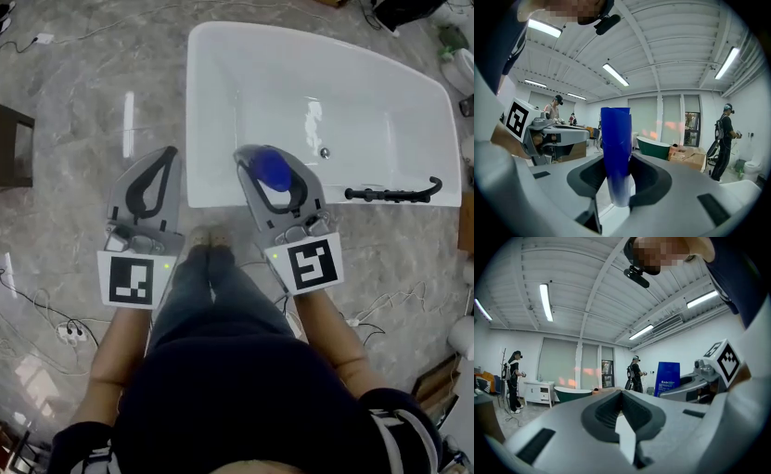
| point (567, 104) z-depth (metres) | 4.2 |
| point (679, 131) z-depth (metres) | 2.3 |
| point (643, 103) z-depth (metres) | 3.2 |
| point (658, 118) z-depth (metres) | 2.7 |
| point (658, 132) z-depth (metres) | 2.6 |
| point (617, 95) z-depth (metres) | 3.8 |
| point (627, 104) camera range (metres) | 3.7 |
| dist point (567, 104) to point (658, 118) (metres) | 5.6 |
